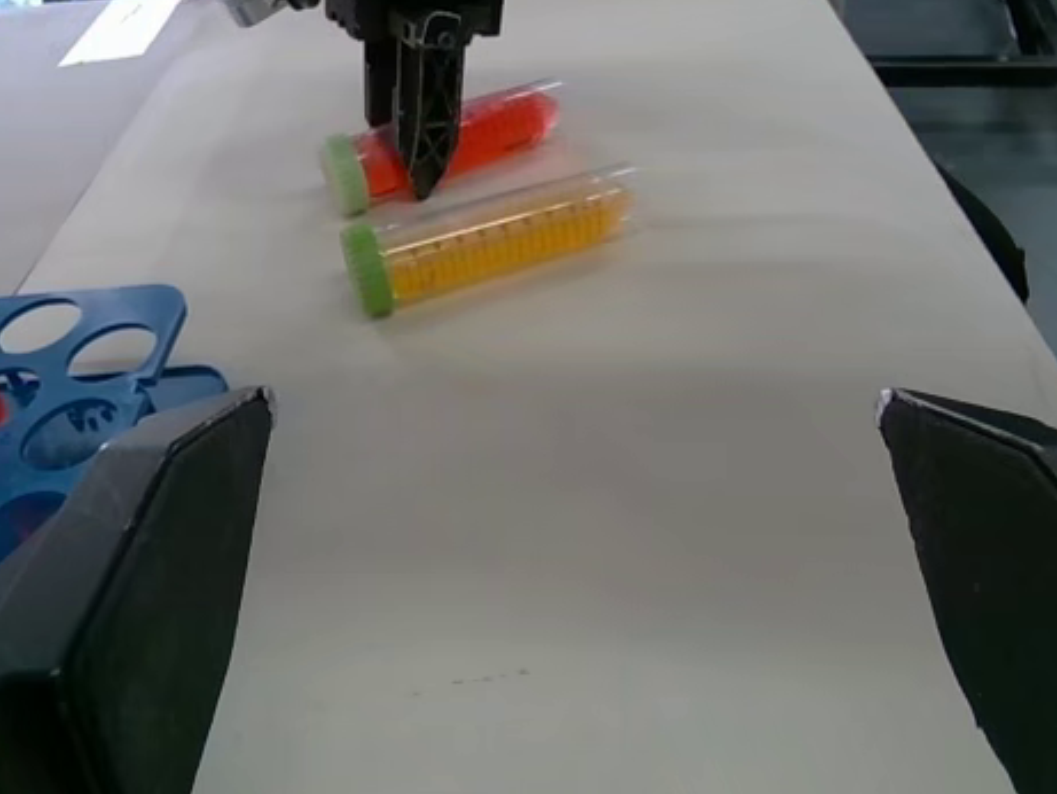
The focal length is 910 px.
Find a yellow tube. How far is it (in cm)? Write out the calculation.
Position in the image: (471, 244)
Endpoints: (350, 274), (626, 214)
Apparent span = √((626 − 350)² + (274 − 214)²) = 282 px
True span ≈ 11.7 cm
Distance from the camera = focal length × true span / apparent span = 910 × 11.7 / 282 = 37.8 cm
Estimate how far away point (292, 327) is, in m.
0.37
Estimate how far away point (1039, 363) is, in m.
0.30
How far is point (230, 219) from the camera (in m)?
0.44
